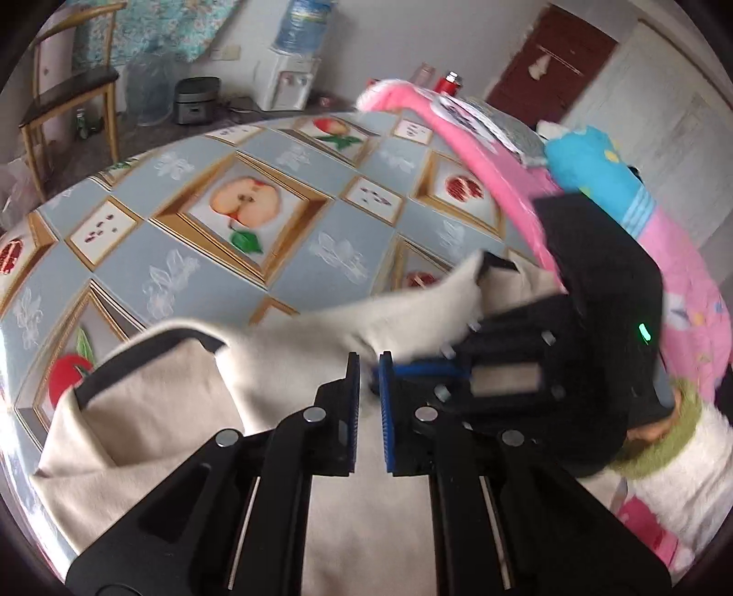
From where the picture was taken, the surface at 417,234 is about 30.6 centimeters away.
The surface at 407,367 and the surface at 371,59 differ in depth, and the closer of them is the surface at 407,367.
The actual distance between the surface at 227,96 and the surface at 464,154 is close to 155.0 centimeters.
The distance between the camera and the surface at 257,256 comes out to 21.3 centimeters.
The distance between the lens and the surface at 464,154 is 45.4 centimeters.
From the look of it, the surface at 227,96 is 120.8 centimeters from the camera.
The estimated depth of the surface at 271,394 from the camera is 12.7 centimeters.
